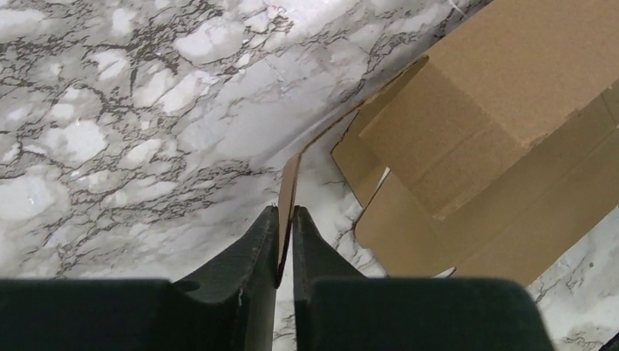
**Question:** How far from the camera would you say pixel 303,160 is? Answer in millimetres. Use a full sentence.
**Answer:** From the lens, pixel 303,160 is about 236 millimetres away.

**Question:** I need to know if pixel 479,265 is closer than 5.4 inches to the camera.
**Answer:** No

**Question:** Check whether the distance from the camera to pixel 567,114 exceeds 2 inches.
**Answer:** Yes

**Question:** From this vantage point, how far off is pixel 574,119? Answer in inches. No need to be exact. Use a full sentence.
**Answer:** From the lens, pixel 574,119 is about 11 inches away.

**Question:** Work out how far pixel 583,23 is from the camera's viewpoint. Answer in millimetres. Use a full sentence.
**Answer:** Measured from the camera, pixel 583,23 is 137 millimetres away.

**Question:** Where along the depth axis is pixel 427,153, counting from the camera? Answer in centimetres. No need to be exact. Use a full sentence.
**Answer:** The depth of pixel 427,153 is 14 centimetres.

